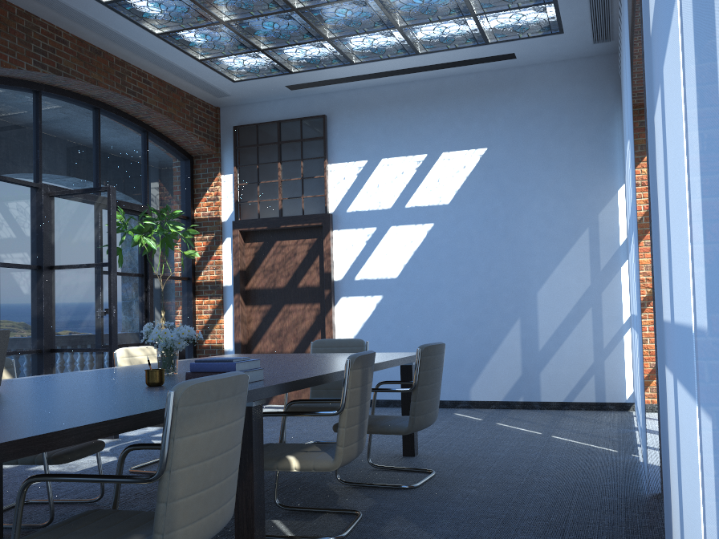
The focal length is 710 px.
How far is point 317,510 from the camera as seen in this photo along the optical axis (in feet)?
13.2

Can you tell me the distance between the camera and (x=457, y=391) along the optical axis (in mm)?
8389

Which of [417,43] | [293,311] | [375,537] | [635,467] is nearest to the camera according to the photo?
[375,537]

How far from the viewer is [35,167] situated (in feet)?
23.8

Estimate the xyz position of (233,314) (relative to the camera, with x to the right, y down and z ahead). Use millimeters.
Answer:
(-1679, 594, 9490)

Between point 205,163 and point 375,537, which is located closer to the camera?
point 375,537

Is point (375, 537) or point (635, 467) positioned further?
point (635, 467)

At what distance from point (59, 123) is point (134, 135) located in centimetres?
123

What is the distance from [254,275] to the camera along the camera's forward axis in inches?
373

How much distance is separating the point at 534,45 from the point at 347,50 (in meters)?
2.02

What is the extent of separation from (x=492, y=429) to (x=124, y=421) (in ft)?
16.6

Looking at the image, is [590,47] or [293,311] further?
[293,311]

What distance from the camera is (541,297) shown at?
8.12m

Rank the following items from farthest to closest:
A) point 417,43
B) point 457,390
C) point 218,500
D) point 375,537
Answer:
point 457,390
point 417,43
point 375,537
point 218,500

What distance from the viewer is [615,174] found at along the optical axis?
312 inches

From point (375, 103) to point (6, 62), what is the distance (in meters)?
4.19

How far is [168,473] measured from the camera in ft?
6.99

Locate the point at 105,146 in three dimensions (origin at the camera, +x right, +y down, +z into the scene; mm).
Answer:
(-2902, -1406, 8244)

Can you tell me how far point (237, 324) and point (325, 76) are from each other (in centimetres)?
335

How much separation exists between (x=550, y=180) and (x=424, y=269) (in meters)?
1.81

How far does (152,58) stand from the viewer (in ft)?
25.8

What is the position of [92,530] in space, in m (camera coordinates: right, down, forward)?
(-0.90, 0.89, 2.41)

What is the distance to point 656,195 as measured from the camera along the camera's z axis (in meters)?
2.12
